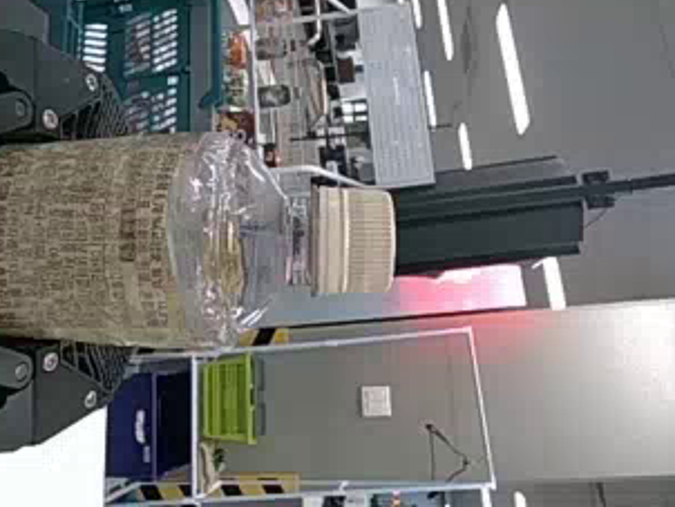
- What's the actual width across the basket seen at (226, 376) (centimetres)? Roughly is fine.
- About 20 cm
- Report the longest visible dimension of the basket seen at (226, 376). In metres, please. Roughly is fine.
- About 0.31 m
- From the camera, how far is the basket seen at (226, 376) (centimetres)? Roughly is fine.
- About 193 cm
